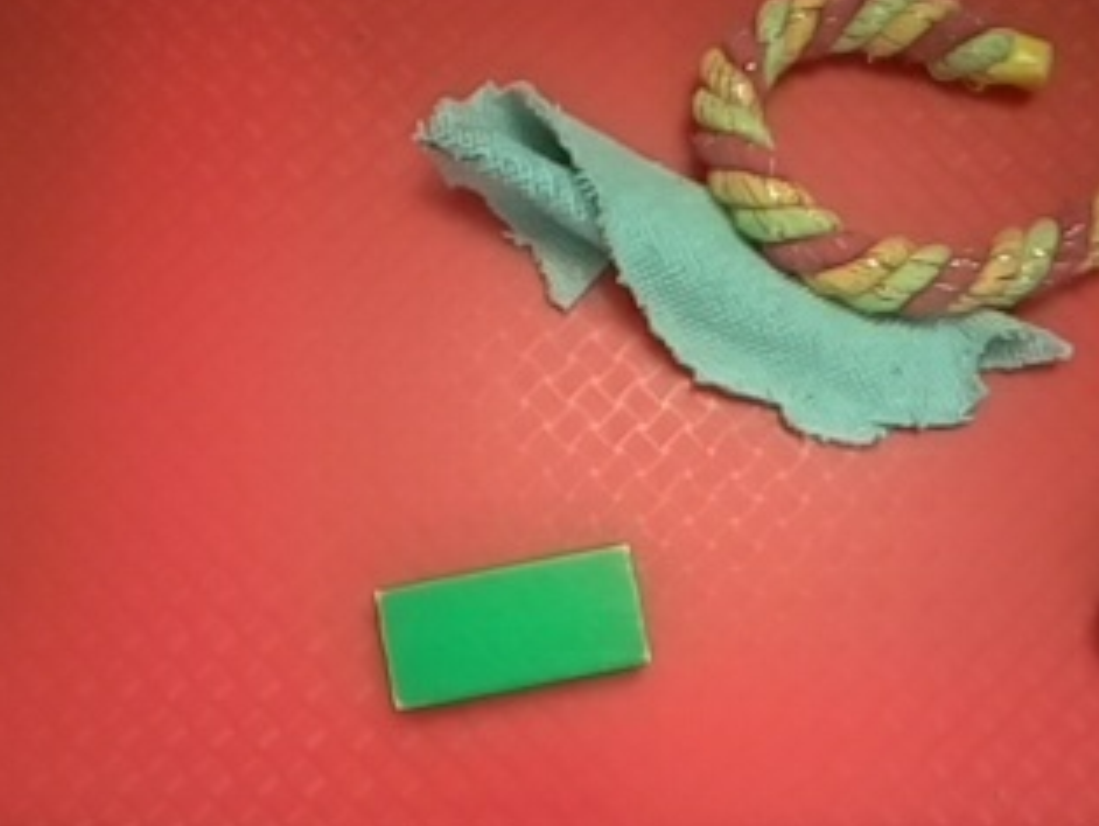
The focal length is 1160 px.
1 cm: is the bright green block located at (512, 628) wider than that?
Yes
Quick check: how far is the bright green block located at (512, 628) from the red tray located at (96, 253)?
About 14.7 cm.
Depth of the light blue cloth located at (691, 253) from the viewer?
About 28.3 cm from the camera.
What's the overall length of the bright green block located at (512, 628)?
It's 6.3 cm long.
Estimate the distance between the camera and the red tray located at (96, 253).
About 29.5 cm.
